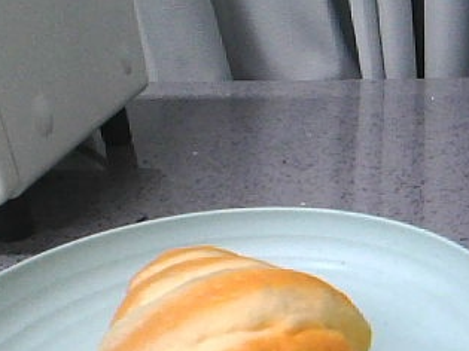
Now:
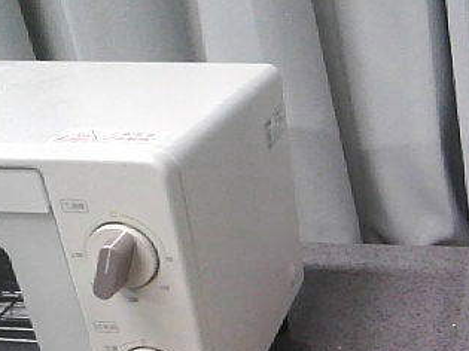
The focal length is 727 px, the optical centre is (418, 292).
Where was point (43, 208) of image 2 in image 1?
out of view
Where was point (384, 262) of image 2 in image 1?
[258, 92]
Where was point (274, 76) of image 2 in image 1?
out of view
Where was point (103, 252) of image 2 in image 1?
out of view
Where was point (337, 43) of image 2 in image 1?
out of view
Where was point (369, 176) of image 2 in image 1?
[237, 4]
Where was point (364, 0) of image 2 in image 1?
out of view
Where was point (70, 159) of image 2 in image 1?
out of view
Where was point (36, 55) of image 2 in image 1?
out of view
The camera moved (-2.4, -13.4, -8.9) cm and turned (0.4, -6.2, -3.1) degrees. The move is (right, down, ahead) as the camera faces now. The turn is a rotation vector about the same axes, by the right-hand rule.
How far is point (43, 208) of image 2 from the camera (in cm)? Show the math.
In image 1: out of view, so can't triangulate
Estimated depth: about 36.2 cm
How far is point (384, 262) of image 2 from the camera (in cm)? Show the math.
In image 1: (258, 92)
Lens distortion: small
With the camera's turn undone = (258, 92) rotated by (-0.4, 6.2, 3.1) degrees = (350, 95)
Parallax in y = 95 - 262 = -167 px
Pixels from centre = 95 - 292 = -197 px
Depth = (focal length * move down - pixels from centre * move ahead) / parallax = (727 * (-13.4) - (-197) * (-8.9)) / (-167) = (-9741.8 - 1753.3) / (-167) = -11495.1 / (-167) = 68.8 cm
